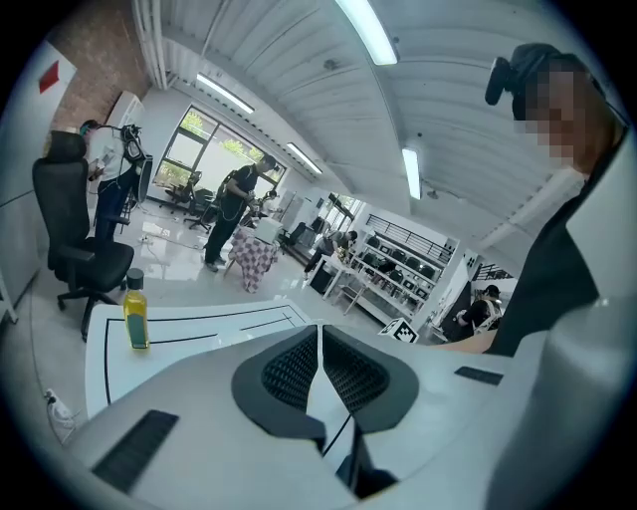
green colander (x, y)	No green colander in this image.
chequered cloth position in the image	column 251, row 262
